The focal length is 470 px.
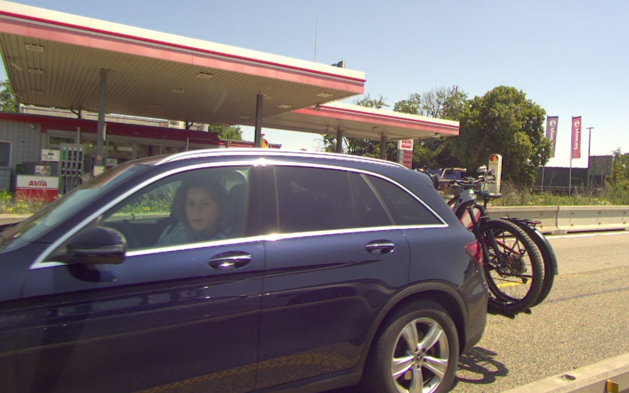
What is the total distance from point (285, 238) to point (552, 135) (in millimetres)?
51029

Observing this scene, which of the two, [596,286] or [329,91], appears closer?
[596,286]

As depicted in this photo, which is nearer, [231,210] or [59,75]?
[231,210]

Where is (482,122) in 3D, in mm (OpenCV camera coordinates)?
(16538, -7056, 46514)

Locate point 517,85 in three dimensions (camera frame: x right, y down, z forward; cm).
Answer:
(2034, -1069, 4724)

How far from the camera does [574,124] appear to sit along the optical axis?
47.8 metres

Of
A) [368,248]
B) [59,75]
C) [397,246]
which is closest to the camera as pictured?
[368,248]

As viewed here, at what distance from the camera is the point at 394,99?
224 ft

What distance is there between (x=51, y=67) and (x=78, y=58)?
2631mm

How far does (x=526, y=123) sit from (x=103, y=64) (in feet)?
135

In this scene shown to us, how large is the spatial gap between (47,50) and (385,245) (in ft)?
49.6

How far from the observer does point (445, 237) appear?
10.6 feet

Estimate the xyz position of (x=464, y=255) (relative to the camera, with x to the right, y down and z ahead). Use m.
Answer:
(1.04, 0.40, 3.31)

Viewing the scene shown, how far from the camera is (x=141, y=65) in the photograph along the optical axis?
15733 millimetres

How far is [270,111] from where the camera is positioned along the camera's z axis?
24.8m

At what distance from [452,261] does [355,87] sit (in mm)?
15729

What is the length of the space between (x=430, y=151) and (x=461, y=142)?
722 inches

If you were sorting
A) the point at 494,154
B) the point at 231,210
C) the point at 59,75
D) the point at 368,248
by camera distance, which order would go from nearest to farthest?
1. the point at 231,210
2. the point at 368,248
3. the point at 59,75
4. the point at 494,154

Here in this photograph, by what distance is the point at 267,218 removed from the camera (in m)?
3.73

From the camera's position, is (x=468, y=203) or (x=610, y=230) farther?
(x=610, y=230)

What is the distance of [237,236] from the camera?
7.33 feet

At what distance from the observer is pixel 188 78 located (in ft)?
57.0

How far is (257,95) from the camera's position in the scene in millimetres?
19490
